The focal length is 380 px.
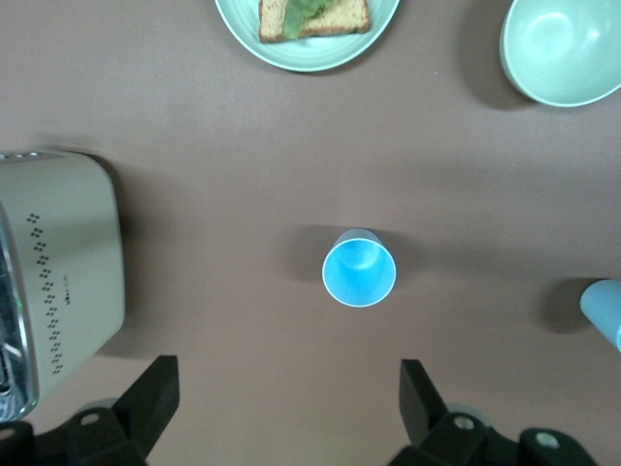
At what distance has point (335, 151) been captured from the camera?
1.454 ft

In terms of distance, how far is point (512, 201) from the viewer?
1.459ft

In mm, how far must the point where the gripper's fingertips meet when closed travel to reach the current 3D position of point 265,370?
395

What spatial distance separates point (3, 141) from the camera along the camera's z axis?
18.35 inches

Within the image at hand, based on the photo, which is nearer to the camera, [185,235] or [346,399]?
[185,235]

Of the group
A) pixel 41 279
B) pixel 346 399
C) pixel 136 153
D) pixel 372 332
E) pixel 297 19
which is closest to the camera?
pixel 41 279

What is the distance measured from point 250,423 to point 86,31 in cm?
55.7

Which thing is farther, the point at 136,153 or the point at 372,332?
the point at 372,332

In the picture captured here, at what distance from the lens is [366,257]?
0.473m

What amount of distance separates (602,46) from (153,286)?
0.585m

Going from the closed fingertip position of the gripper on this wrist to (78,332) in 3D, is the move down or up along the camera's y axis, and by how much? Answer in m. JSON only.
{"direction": "down", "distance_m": 0.042}

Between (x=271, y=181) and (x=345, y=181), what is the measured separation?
90 millimetres

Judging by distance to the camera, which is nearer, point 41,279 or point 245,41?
point 41,279

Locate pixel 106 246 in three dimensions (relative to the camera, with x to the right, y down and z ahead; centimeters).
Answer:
(-24.7, 1.1, 44.5)

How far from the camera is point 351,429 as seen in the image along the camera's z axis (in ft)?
1.811

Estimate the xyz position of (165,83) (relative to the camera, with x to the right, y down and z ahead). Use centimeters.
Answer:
(-17.2, -17.9, 43.4)

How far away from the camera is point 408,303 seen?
1.608ft

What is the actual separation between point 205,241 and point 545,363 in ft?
1.579

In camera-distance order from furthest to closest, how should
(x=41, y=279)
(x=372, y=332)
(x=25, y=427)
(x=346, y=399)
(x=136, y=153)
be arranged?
1. (x=346, y=399)
2. (x=372, y=332)
3. (x=136, y=153)
4. (x=41, y=279)
5. (x=25, y=427)

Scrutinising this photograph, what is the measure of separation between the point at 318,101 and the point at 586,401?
1.760 feet

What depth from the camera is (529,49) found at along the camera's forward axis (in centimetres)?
38.8

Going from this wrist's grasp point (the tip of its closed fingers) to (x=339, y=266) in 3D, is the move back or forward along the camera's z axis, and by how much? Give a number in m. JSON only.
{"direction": "forward", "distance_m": 0.299}

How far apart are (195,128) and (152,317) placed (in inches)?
10.50

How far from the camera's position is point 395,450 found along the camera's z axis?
1.829ft

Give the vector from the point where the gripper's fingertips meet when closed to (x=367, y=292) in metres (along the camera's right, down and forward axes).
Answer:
(0.071, 0.000, 0.260)

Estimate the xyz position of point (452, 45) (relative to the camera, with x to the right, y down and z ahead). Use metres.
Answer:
(0.150, -0.207, 0.403)

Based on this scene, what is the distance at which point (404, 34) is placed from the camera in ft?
1.324
